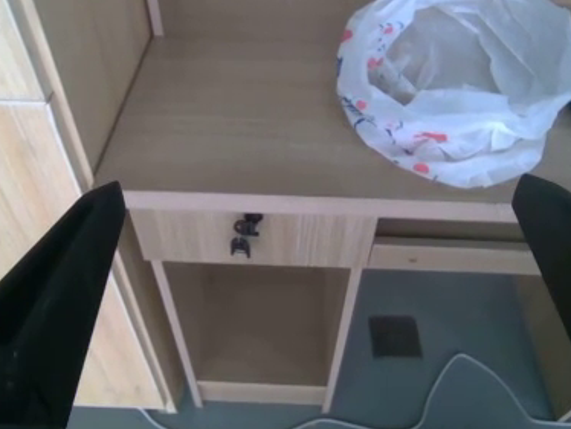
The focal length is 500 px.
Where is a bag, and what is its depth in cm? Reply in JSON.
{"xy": [458, 54], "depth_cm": 68.6}
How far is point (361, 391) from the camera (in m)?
1.076
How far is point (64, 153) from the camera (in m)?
0.500
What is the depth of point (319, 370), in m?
0.995
